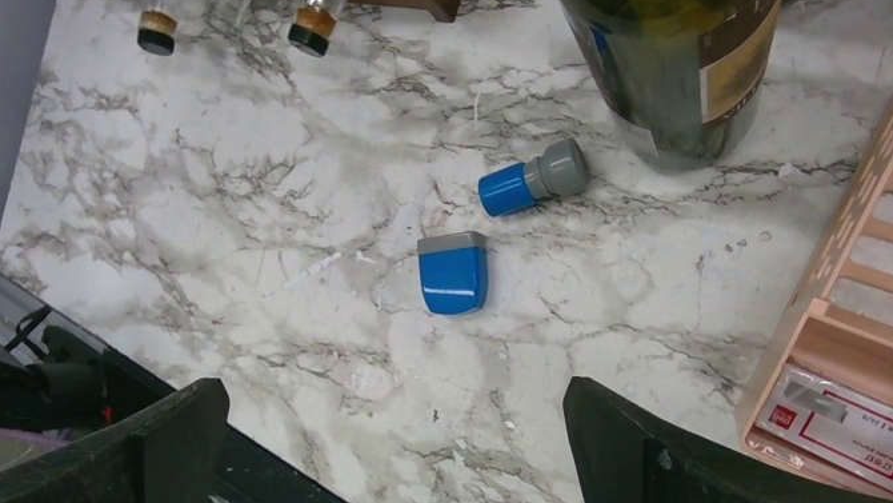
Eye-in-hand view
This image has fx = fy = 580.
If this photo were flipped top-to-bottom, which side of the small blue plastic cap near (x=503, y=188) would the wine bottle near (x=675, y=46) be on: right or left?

right

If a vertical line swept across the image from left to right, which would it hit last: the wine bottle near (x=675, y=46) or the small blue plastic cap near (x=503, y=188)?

the wine bottle

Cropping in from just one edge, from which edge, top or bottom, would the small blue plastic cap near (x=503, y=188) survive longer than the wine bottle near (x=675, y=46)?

top

